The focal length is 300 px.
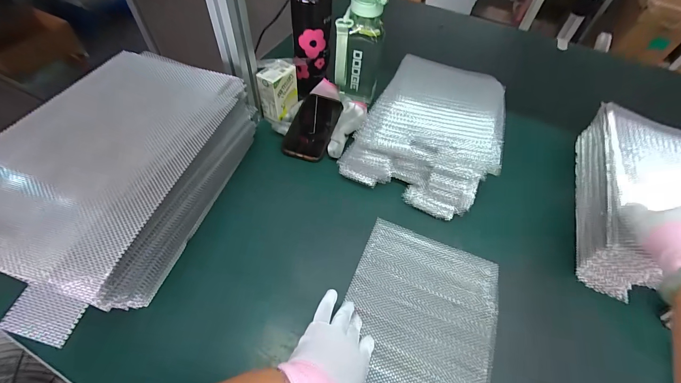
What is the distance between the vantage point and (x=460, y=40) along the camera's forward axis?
91.9 cm

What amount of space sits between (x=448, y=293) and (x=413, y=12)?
32.22 inches

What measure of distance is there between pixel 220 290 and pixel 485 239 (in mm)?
454

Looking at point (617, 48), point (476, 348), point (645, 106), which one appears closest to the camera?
point (476, 348)

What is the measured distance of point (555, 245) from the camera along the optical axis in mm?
503

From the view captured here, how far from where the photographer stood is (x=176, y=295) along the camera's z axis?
0.42 metres

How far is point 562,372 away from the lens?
0.41 meters

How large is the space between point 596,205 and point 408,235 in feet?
1.02

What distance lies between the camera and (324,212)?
0.54 m

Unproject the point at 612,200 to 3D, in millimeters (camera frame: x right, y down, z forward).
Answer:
(395, 13, 436)

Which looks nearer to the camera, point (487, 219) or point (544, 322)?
point (544, 322)

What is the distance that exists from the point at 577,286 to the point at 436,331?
0.24 metres

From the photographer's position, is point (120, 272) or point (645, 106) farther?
point (645, 106)

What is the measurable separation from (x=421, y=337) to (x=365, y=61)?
485mm

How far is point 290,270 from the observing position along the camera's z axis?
48.9 cm

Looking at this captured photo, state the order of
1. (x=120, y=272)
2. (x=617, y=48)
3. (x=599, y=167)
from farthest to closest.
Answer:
(x=617, y=48) → (x=599, y=167) → (x=120, y=272)

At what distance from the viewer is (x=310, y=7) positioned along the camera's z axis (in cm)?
53.4

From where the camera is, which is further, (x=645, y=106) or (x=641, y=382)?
(x=645, y=106)

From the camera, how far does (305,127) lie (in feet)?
2.58

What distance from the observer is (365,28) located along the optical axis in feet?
1.76

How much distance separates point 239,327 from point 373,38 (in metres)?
0.53

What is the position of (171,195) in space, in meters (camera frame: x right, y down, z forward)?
(-0.226, 0.006, 0.401)

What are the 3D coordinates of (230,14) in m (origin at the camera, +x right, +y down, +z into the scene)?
(-0.163, -0.261, 0.443)
